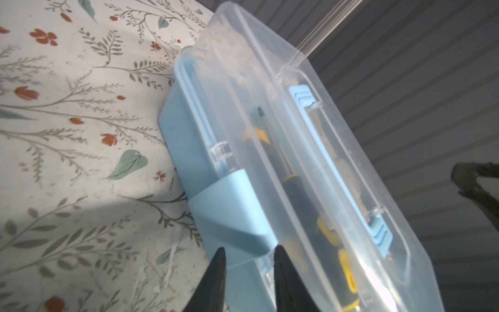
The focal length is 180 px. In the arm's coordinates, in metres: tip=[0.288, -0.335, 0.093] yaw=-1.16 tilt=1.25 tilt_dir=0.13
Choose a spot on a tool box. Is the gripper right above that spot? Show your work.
Tool box: at (354, 250)
Spot straight below the gripper: (186, 275)
Error right in the picture ~ 0.034 m
Error up in the picture ~ 0.000 m
Picture right, in the arm's axes = (cos(yaw), sin(yaw)) = (cos(-1.16), sin(-1.16)) = (0.399, -0.917)
Picture up, in the arm's axes = (-sin(yaw), cos(yaw)) = (0.917, 0.399)
Move = error right * picture right + error up * picture up = 0.034 * (0.399, -0.917) + 0.000 * (0.917, 0.399) = (0.014, -0.031) m
New position = tip + move = (0.288, -0.335) + (0.014, -0.031) = (0.302, -0.366) m
Distance to move = sqrt(0.014**2 + (-0.031)**2) = 0.034 m
Lined up (within 0.02 m)? 0.034 >= 0.02, so no
